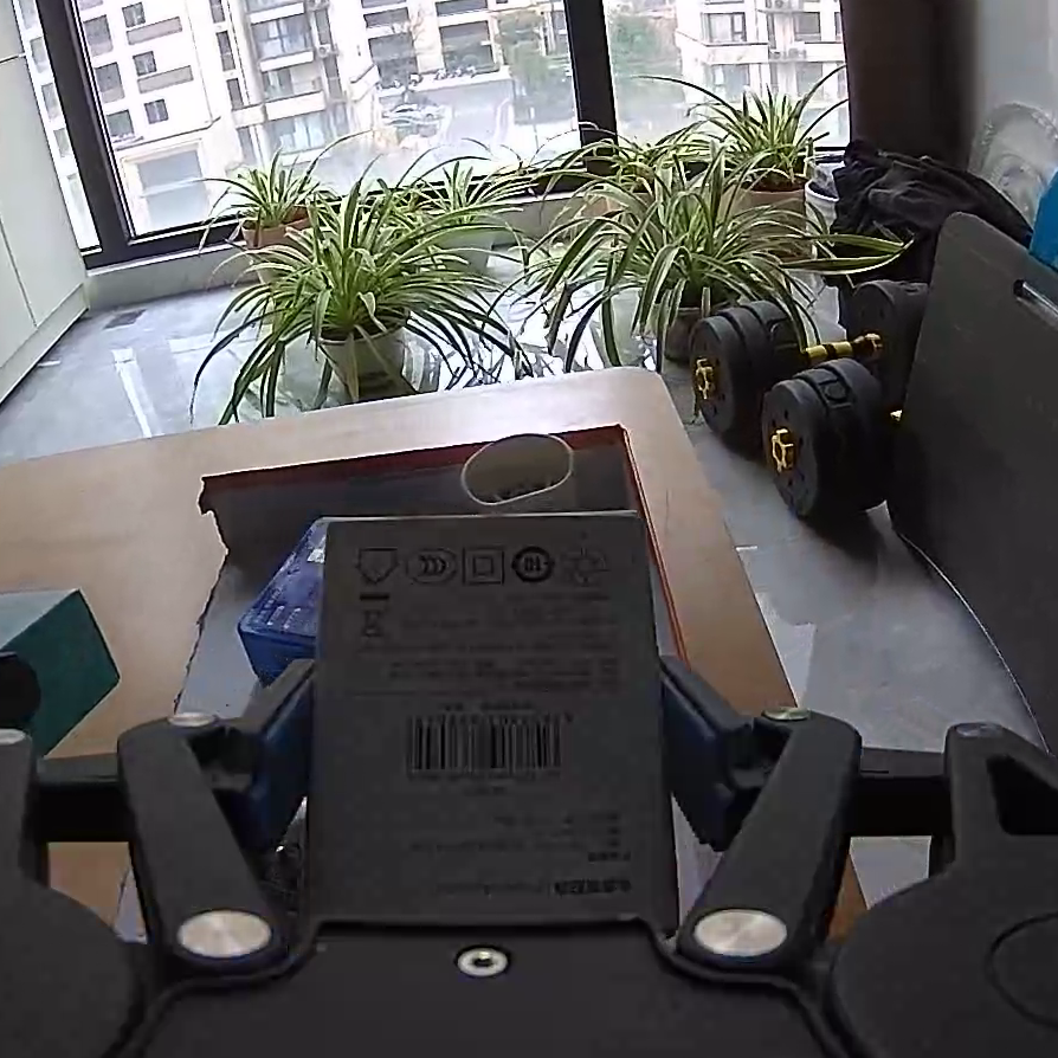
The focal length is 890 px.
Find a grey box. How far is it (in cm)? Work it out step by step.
Location: (489, 703)
Endpoints: (314, 716), (662, 721)
Apparent span = √((662 - 314)² + (721 - 716)²) = 348 px
Physical span ≈ 5.0 cm
Depth = focal length × physical span / apparent span = 890 × 5.0 / 348 = 12.8 cm
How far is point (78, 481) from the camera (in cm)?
58.3
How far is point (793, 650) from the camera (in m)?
0.862
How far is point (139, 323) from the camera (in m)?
1.888
